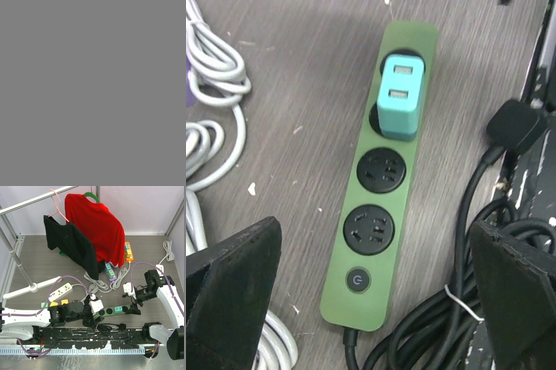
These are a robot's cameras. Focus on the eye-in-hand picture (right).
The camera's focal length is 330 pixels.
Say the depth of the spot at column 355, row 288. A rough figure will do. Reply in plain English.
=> Roughly 22 cm.
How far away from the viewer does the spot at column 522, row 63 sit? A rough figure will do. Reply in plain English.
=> It's roughly 29 cm from the lens.
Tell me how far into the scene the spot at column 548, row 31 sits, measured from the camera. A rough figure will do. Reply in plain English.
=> 30 cm from the camera.
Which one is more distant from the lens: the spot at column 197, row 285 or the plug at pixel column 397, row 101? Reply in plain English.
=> The plug at pixel column 397, row 101 is the more distant one.
